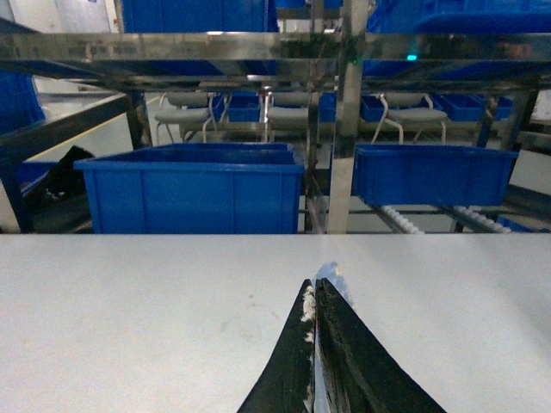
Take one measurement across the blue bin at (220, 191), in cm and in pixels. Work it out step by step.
Real size ~ 43.8 cm
Endpoints: (87, 191), (300, 191)
Size in the image = 300 - 87 = 213 px
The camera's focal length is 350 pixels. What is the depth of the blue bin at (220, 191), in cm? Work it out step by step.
Depth = focal length * real size / size in the image = 350 * 43.8 / 213 = 72.0 cm
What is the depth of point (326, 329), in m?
0.084
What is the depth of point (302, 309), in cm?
8.3
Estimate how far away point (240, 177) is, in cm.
70.5
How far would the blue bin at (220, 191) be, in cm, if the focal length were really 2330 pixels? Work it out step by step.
Depth = focal length * real size / size in the image = 2330 * 43.8 / 213 = 479.1 cm
